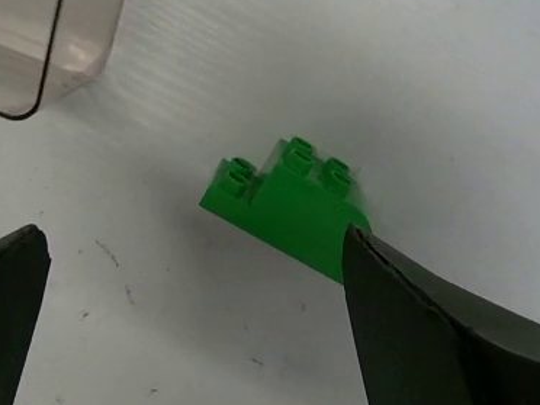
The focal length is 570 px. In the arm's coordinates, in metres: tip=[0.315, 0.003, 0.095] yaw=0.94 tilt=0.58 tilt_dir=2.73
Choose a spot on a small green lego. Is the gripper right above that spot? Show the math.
Small green lego: pixel (299, 203)
Where the gripper would land: (228, 161)
Offset right in the picture ≈ 0.028 m
Offset up in the picture ≈ -0.009 m
Picture right, in the arm's axes = (cos(yaw), sin(yaw)) = (cos(0.94), sin(0.94)) = (0.590, 0.808)
Picture up, in the arm's axes = (-sin(yaw), cos(yaw)) = (-0.808, 0.590)
Move = offset right * picture right + offset up * picture up = 0.028 * (0.590, 0.808) + (-0.009) * (-0.808, 0.590) = (0.024, 0.017) m
New position = tip + move = (0.315, 0.003) + (0.024, 0.017) = (0.339, 0.020) m
Length of the move = sqrt(0.024^2 + 0.017^2) = 0.029 m
Lined up (within 0.02 m)? 0.029 >= 0.02, so no
